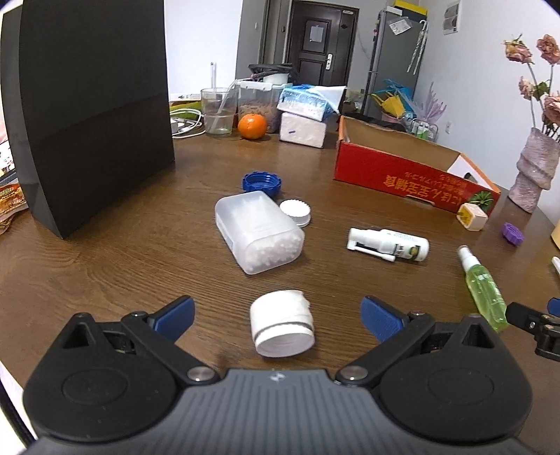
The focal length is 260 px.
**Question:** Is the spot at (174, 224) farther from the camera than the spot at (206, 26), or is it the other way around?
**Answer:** the spot at (206, 26)

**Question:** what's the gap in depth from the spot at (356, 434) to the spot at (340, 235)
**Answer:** 26.8 centimeters

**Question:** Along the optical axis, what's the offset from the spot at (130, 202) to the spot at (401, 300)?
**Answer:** -8.3 centimeters

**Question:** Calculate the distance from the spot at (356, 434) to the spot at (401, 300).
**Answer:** 22.4 centimeters

